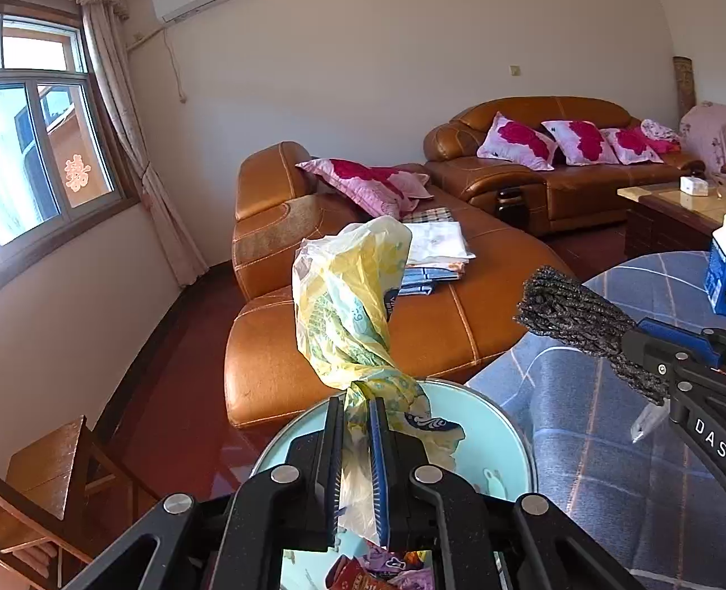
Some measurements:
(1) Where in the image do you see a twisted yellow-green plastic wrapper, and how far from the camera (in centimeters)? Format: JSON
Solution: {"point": [349, 302], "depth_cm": 13.9}
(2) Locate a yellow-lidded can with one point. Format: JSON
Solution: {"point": null}
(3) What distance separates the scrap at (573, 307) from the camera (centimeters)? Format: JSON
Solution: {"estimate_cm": 17.9}
